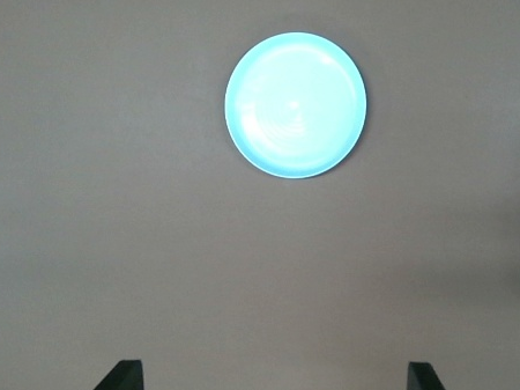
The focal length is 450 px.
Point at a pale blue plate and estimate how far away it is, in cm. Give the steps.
Position in the image: (295, 96)
Opposite edges: (295, 32), (295, 177)
Span in the image = 177 - 32 = 145 px
Actual span: about 18.5 cm
Distance from the camera = focal length * actual span / span in the image = 450 * 18.5 / 145 = 57.4 cm
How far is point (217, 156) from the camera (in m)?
0.619
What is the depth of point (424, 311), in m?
0.612
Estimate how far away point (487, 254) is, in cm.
59.3
